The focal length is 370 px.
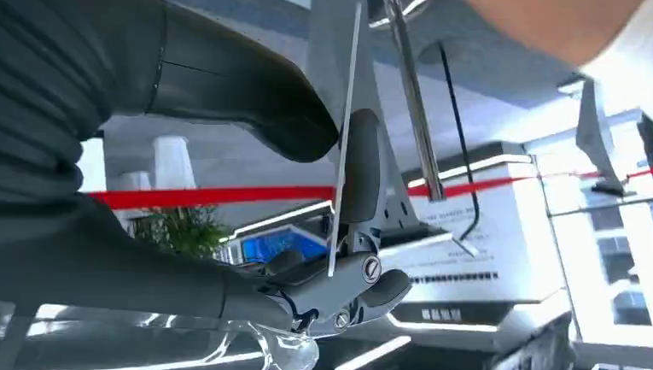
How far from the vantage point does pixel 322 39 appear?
50.49 inches

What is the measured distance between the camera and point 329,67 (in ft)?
4.095

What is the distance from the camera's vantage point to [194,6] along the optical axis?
1.488 metres

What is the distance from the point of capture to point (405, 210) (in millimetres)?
1210

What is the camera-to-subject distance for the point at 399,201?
121.2 cm

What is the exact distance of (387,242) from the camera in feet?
3.528
